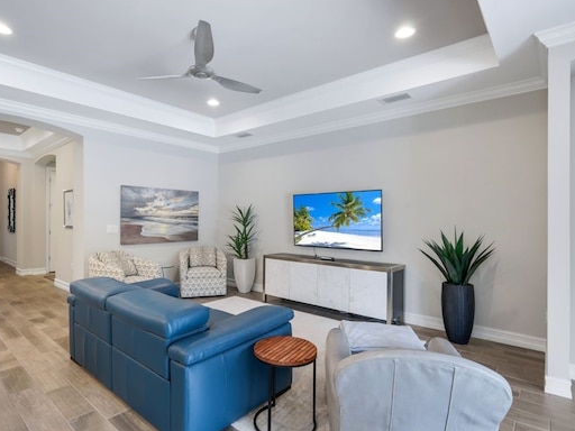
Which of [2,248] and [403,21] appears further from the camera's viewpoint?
[2,248]

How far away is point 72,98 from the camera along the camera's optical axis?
13.0 feet

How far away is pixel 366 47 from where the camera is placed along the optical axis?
3.45 meters

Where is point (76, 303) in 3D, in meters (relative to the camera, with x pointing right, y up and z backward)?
(-1.86, -0.78, -2.74)

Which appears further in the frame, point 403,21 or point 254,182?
point 254,182

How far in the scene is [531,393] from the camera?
2725 mm

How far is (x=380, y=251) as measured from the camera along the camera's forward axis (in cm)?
460

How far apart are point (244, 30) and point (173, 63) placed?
1.03m

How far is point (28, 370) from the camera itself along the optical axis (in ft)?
8.84

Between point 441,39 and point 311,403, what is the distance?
11.4 feet

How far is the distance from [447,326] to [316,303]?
1632 millimetres

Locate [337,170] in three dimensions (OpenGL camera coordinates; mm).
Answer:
(733, 681, -5066)

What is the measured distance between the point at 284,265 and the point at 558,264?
315cm

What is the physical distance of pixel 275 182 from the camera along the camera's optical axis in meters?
5.78

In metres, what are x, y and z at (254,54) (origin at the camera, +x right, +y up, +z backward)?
(-0.36, 1.70, -3.50)

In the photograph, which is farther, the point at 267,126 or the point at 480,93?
the point at 267,126

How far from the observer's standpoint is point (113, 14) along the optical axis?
2740mm

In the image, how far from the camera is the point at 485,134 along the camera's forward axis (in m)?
3.94

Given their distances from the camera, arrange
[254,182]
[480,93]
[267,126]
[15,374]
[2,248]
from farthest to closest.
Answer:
1. [2,248]
2. [254,182]
3. [267,126]
4. [480,93]
5. [15,374]

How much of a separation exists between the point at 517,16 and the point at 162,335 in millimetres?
3208

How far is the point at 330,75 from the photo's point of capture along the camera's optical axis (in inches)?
160

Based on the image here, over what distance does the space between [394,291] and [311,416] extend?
2261mm

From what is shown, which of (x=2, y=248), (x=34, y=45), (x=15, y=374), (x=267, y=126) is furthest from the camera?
(x=2, y=248)
